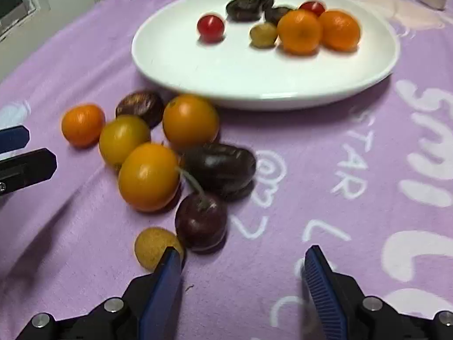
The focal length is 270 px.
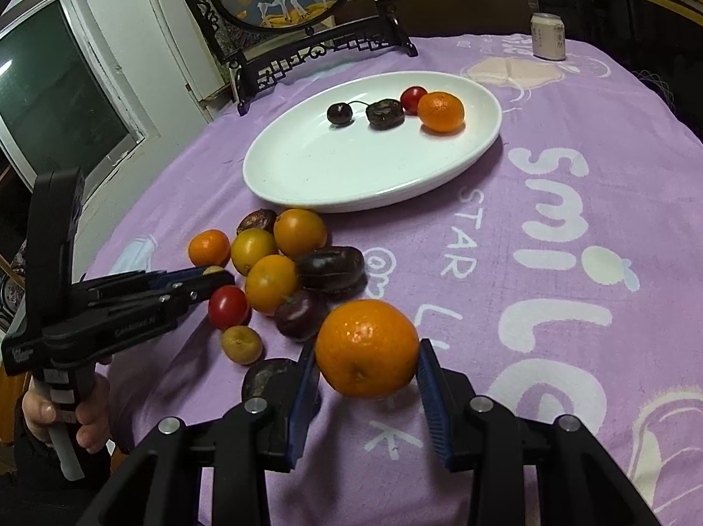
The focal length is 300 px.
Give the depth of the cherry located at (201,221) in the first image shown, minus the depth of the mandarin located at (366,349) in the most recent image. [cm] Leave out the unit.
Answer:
2.8
